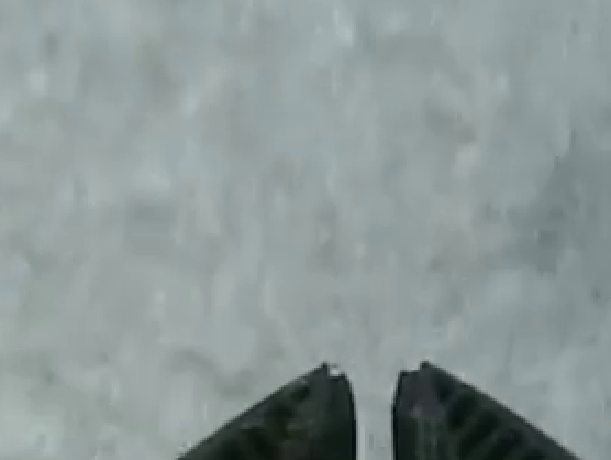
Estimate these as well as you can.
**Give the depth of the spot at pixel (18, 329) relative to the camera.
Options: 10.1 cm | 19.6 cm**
19.6 cm

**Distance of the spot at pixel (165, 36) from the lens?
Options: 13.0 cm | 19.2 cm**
19.2 cm

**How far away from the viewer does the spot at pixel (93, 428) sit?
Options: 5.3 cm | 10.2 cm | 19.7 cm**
19.7 cm

